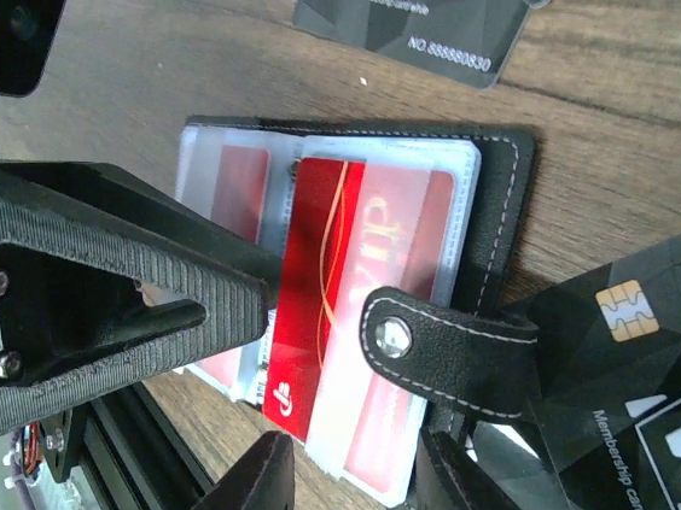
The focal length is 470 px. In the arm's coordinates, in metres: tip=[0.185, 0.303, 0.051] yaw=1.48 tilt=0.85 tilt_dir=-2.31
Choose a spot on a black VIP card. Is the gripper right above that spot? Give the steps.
Black VIP card: pixel (458, 39)
Spot straight below the gripper: (427, 432)
Offset right in the picture ≈ 0.005 m
Offset up in the picture ≈ 0.100 m
Picture right, in the arm's axes = (cos(yaw), sin(yaw)) = (cos(1.48), sin(1.48)) = (0.091, 0.996)
Picture up, in the arm's axes = (-sin(yaw), cos(yaw)) = (-0.996, 0.091)
Move = offset right · picture right + offset up · picture up = 0.005 · (0.091, 0.996) + 0.100 · (-0.996, 0.091) = (-0.099, 0.014) m
Target = tip + move = (0.185, 0.303) + (-0.099, 0.014) = (0.086, 0.317) m
Length of the move = √((-0.099)² + 0.014²) = 0.100 m
Lined up (within 0.02 m)? 0.100 ≥ 0.02, so no
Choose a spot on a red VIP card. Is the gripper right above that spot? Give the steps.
Red VIP card: pixel (243, 174)
Spot straight below the gripper: (427, 432)
Offset right in the picture ≈ -0.069 m
Offset up in the picture ≈ 0.075 m
Picture right, in the arm's axes = (cos(yaw), sin(yaw)) = (cos(1.48), sin(1.48)) = (0.091, 0.996)
Picture up, in the arm's axes = (-sin(yaw), cos(yaw)) = (-0.996, 0.091)
Move = offset right · picture right + offset up · picture up = -0.069 · (0.091, 0.996) + 0.075 · (-0.996, 0.091) = (-0.081, -0.062) m
Target = tip + move = (0.185, 0.303) + (-0.081, -0.062) = (0.104, 0.241) m
Length of the move = √((-0.081)² + (-0.062)²) = 0.102 m
Lined up (within 0.02 m)? 0.102 ≥ 0.02, so no
